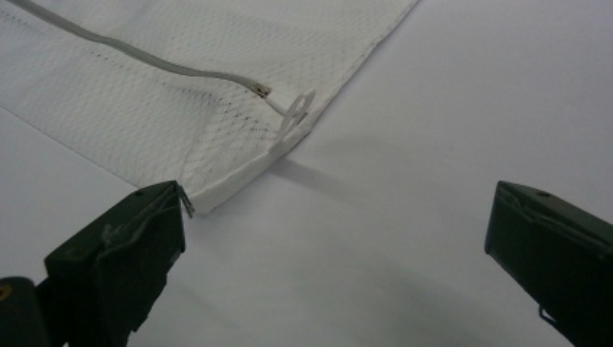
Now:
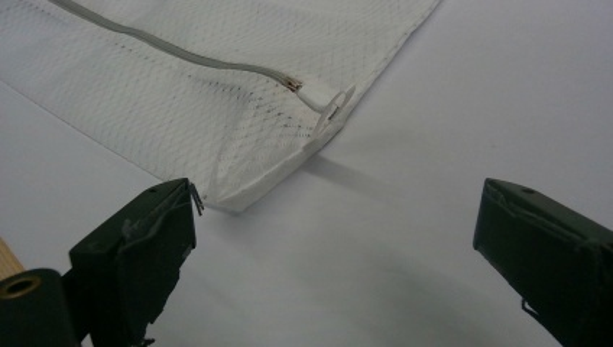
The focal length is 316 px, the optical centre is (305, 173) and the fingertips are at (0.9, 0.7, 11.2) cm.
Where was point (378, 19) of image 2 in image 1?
[347, 31]
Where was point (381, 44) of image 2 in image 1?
[349, 53]
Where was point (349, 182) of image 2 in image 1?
[317, 185]
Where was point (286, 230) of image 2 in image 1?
[256, 231]
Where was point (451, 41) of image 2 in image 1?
[416, 51]
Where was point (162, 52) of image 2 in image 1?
[138, 61]
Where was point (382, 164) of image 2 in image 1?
[348, 166]
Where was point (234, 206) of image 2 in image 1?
[199, 206]
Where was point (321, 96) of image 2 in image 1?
[288, 101]
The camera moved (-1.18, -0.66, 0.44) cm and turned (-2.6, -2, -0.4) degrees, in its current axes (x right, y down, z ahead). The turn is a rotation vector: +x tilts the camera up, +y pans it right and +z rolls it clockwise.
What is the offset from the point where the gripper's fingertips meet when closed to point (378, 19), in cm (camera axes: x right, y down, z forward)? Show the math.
Match in image 1: (347, 31)
Lens distortion: small
Without the rotation = (347, 31) rotated by (2.6, 2, 0.4) degrees = (360, 13)
Shift in x = 360 − 378 = -18 px
Pixels from centre = 360 − 305 = 55 px
Depth = (focal length × move right − pixels from centre × move ahead) ÷ shift = (316 × (-1.18) − 55 × 0.44) ÷ (-18) = (-372.88 − 24.2) ÷ (-18) = -397.08 ÷ (-18) = 22.1 cm
Right of the camera = (x − centre x) × depth ÷ focal length = (378 − 305) × 22.1 ÷ 316 = 5.1 cm
Down from the camera = (y − centre y) × depth ÷ focal length = (19 − 173) × 22.1 ÷ 316 = -10.8 cm
From the fingertips = (right, down, depth) − fingertips = (5.1, -10.8, 22.1) − (0.9, 0.7, 11.2) = (4.2, -11.5, 10.9) cm
Between the fingers? no
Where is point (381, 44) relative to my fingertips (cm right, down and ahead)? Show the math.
Match in image 1: (349, 53)
Lens distortion: small
Without the rotation = (349, 53) rotated by (2.6, 2, 0.4) degrees = (362, 36)
Shift in x = 362 − 381 = -19 px
Pixels from centre = 362 − 305 = 57 px
Depth = (focal length × move right − pixels from centre × move ahead) ÷ shift = (316 × (-1.18) − 57 × 0.44) ÷ (-19) = (-372.88 − 25.08) ÷ (-19) = -397.96 ÷ (-19) = 20.9 cm
Right of the camera = (x − centre x) × depth ÷ focal length = (381 − 305) × 20.9 ÷ 316 = 5.0 cm
Down from the camera = (y − centre y) × depth ÷ focal length = (44 − 173) × 20.9 ÷ 316 = -8.5 cm
From the fingertips = (right, down, depth) − fingertips = (5.0, -8.5, 20.9) − (0.9, 0.7, 11.2) = (4.1, -9.2, 9.7) cm
Between the fingers? no
